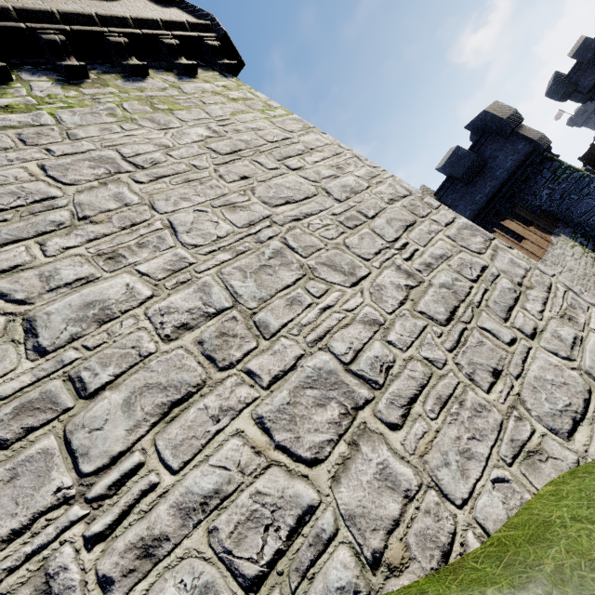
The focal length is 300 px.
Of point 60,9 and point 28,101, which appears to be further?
point 60,9

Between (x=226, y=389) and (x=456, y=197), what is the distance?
1883 cm

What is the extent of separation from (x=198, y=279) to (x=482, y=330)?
2.86 meters

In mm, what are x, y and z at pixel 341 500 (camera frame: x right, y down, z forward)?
(273, 1256, 1839)

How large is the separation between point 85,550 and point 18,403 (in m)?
0.95

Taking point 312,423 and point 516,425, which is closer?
point 312,423

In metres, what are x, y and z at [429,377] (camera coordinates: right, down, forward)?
(1.13, 0.69, 2.55)

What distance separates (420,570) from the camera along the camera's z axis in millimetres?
1704

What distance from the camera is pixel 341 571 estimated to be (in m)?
1.63

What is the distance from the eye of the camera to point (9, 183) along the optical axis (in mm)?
2945

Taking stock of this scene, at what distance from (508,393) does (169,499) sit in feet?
9.03

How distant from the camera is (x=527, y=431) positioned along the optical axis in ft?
7.94

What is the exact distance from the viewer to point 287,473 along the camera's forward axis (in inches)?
73.6

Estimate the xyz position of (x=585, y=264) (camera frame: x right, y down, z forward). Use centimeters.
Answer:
(1254, -144, 1296)

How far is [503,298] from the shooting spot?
3459mm

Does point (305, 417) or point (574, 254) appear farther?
point (574, 254)

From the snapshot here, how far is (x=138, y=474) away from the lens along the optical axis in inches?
67.2

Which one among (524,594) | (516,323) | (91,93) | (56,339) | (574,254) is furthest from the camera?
(574,254)

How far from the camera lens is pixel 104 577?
143 centimetres

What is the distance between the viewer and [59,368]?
6.47 feet

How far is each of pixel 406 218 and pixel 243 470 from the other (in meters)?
3.68

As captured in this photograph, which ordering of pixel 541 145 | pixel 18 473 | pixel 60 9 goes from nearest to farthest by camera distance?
pixel 18 473 → pixel 60 9 → pixel 541 145

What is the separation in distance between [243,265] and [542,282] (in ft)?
12.6
